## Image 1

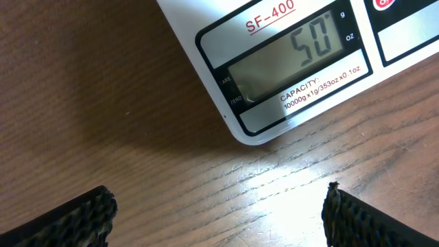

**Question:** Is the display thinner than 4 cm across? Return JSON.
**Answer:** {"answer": true}

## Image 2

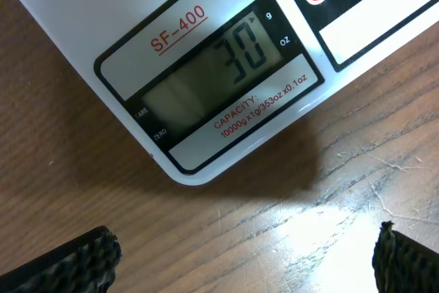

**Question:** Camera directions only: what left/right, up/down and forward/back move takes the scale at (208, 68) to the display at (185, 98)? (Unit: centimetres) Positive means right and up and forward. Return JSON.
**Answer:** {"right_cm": -0.9, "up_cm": -1.1, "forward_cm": 0.2}

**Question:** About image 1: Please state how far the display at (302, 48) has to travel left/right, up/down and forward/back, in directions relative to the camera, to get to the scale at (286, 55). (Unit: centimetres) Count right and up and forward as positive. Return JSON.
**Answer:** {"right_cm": -0.7, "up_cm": -0.3, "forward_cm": 0.0}

